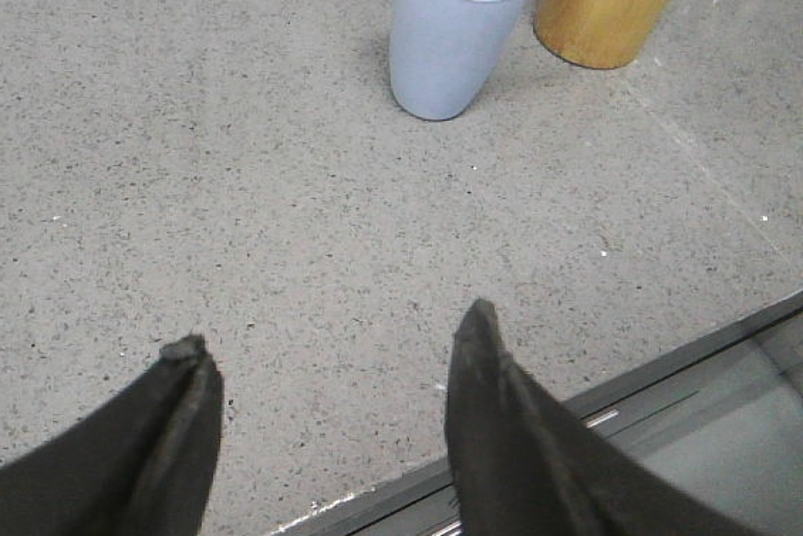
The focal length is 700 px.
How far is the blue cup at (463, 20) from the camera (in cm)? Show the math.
True size ≈ 6.9 cm
Edges: (393, 11), (512, 27)
Apparent size = √((512 − 393)² + (27 − 11)²) = 120 px
Depth = focal length × true size ÷ apparent size = 700 × 6.9 ÷ 120 = 40.2 cm
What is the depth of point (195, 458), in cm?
10.0
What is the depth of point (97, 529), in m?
0.07
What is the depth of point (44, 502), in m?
0.07
